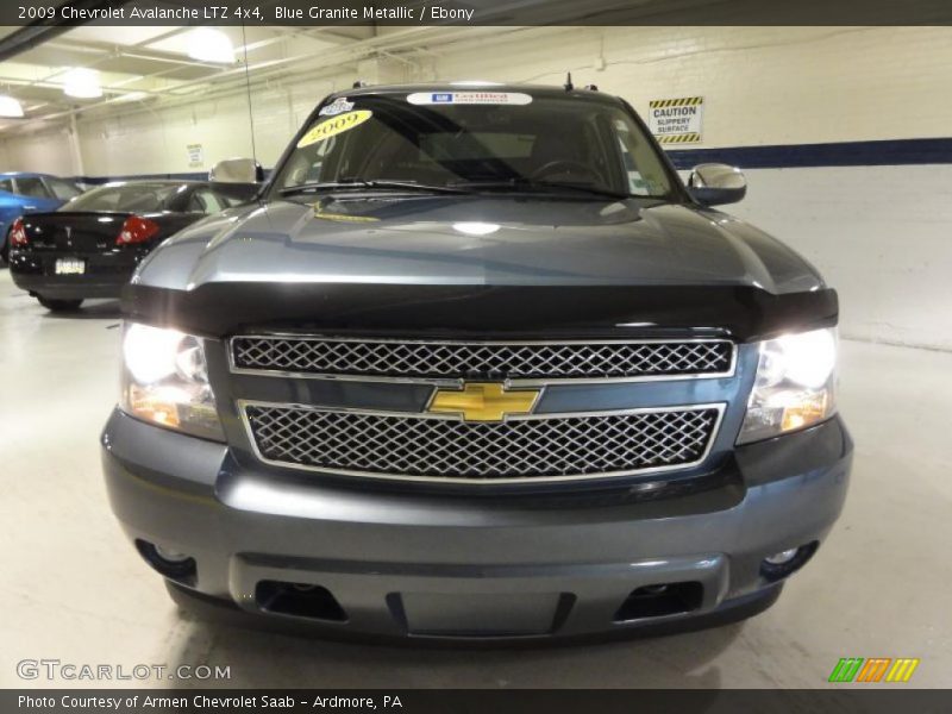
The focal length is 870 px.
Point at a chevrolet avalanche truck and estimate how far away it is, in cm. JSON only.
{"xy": [476, 381], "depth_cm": 213.9}
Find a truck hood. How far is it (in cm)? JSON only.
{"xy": [476, 246], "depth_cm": 237.1}
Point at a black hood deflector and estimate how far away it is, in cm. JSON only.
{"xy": [480, 312], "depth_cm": 211.9}
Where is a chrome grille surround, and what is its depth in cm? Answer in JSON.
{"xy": [482, 359], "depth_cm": 213.7}
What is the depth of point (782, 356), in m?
2.335
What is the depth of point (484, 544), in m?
2.129
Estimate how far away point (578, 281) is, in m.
2.216
